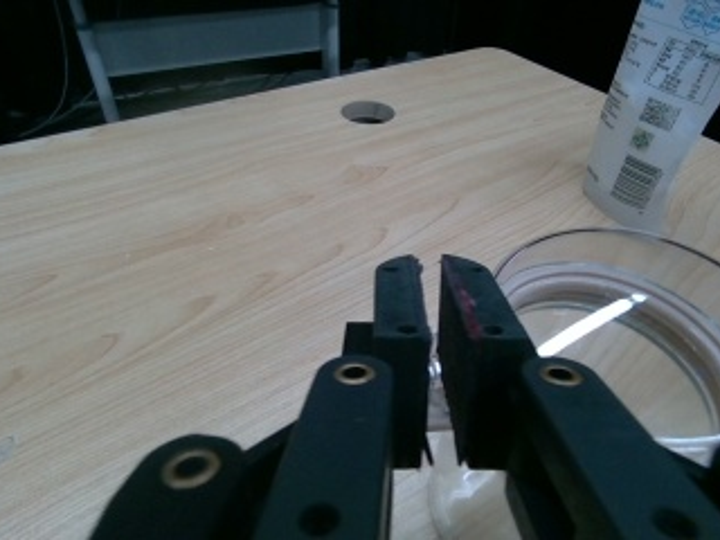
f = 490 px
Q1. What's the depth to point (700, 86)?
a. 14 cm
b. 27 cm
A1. b.

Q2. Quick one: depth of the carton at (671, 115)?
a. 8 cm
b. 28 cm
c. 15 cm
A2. b.

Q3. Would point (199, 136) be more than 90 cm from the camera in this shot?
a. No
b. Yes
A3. a.

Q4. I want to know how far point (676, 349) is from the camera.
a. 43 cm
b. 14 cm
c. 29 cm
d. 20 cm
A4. b.

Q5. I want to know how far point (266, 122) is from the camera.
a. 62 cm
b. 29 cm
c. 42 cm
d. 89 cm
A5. c.

